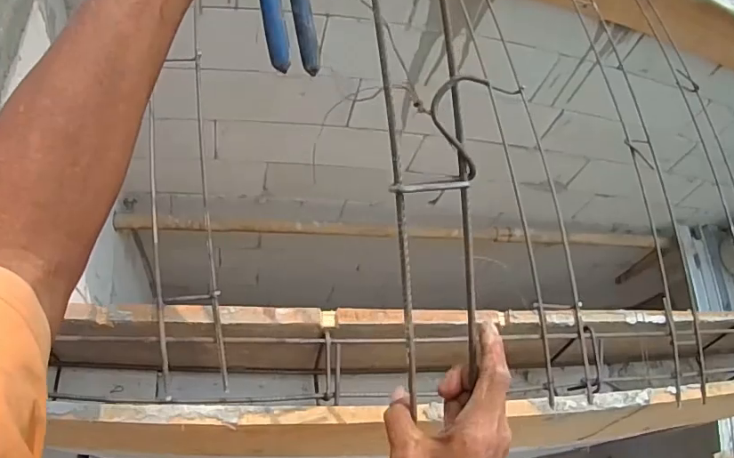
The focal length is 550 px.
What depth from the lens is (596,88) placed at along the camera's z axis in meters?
1.48

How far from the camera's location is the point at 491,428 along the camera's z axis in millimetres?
325

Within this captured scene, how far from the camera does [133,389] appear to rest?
0.55m

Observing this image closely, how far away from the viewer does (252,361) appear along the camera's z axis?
582 mm

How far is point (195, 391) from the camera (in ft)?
1.82

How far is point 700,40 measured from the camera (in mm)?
1211

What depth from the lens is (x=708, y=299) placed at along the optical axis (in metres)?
2.03

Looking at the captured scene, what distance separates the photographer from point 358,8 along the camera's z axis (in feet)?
3.96

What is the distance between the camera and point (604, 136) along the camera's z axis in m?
1.70
